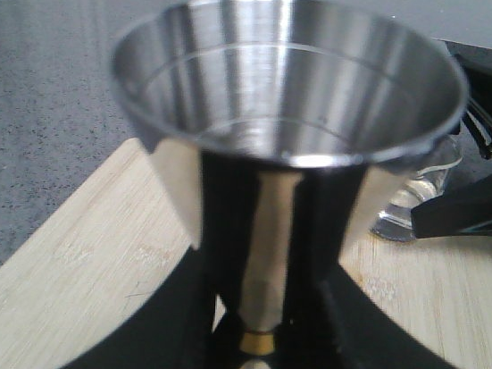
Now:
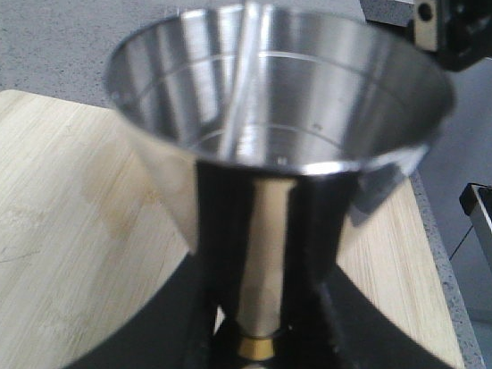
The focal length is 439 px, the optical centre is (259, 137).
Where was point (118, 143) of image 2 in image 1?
hidden
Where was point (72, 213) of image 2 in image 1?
hidden
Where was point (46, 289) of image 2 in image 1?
hidden
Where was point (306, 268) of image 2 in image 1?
on the gripper
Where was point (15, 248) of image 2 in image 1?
[147, 283]
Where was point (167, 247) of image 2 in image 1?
hidden
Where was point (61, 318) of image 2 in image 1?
hidden
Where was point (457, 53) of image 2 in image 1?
moved
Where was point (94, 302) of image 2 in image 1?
hidden
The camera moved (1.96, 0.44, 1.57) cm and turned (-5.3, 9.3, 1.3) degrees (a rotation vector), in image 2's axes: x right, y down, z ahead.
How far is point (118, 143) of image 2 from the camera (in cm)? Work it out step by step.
Match in image 1: hidden, so can't triangulate
Depth ~ 27.3 cm
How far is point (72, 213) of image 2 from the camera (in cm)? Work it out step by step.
Match in image 1: hidden, so can't triangulate
Depth ~ 22.3 cm
